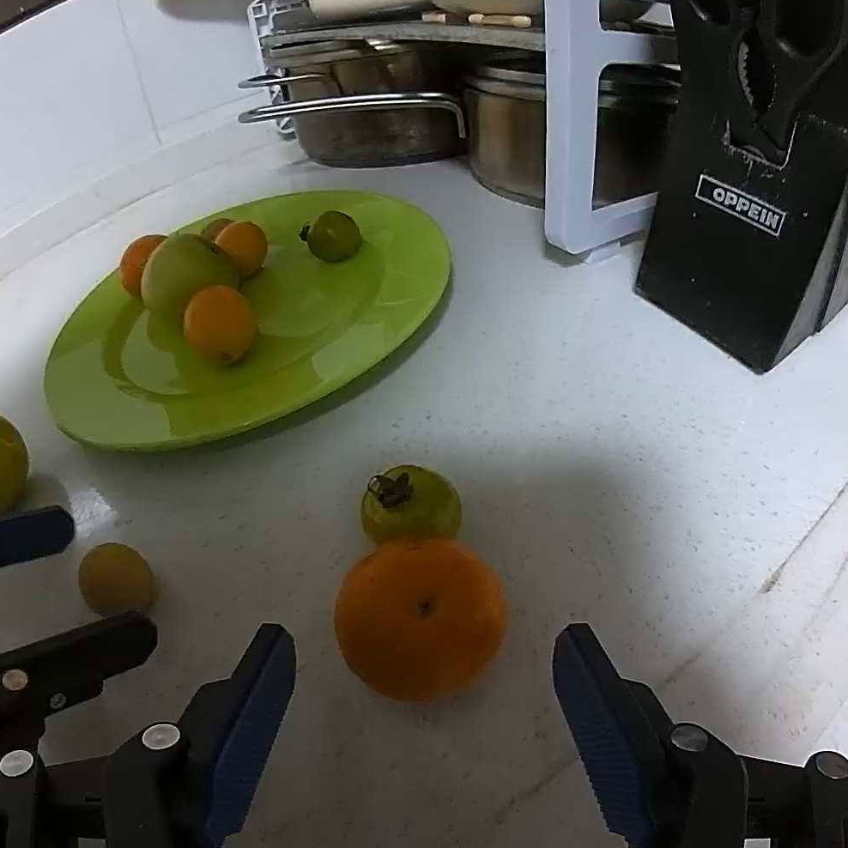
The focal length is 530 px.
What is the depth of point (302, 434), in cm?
20.1
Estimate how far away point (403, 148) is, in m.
0.35
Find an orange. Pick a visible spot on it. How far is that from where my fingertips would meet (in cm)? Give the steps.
Where the fingertips would meet: pixel (428, 634), depth ≈ 12.9 cm
Orange: pixel (418, 610), depth ≈ 11.8 cm
Ahead = object depth − fingertip depth = 11.8 − 12.9 = -1.1 cm
Right of the fingertips ≈ -0.2 cm
Down from the fingertips ≈ -0.9 cm
Total distance = √(ahead² + right² + down²) = √((-1.1)² + (-0.2)² + (-0.9)²) = 1.4 cm
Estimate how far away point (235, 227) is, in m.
0.25
